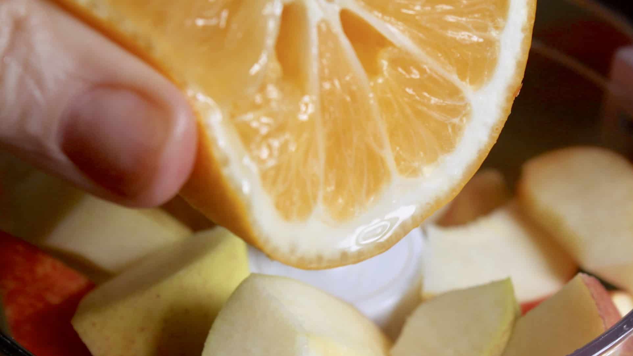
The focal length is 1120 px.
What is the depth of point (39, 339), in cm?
21.6
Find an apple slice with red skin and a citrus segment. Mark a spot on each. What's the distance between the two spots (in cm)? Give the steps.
Apple slice with red skin: at (495, 256), depth ≈ 26.1 cm
Citrus segment: at (349, 130), depth ≈ 19.1 cm
Gap in the image plane ≈ 3.9 cm
Depth gap = 26.1 - 19.1 = 7.0 cm
Straight-line distance = √(gap in the image plane² + depth gap²) = √(3.9² + 7.0²) = 8.0 cm
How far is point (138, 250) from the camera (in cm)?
23.2
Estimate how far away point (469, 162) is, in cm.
19.7
